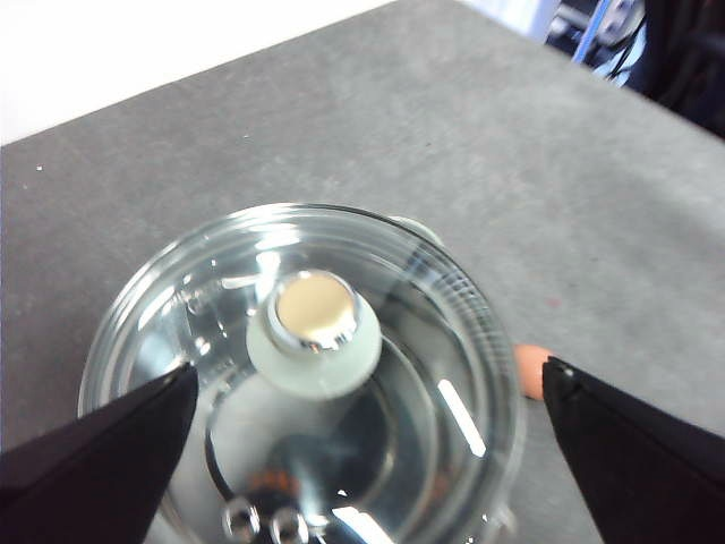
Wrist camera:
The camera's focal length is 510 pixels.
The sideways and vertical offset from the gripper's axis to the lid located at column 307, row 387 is 3cm to the left and 7cm down.
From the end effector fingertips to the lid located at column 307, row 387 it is 14cm.
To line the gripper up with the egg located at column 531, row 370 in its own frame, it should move 14cm to the right and 16cm down.
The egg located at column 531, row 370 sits 34cm from the gripper's fingertips.
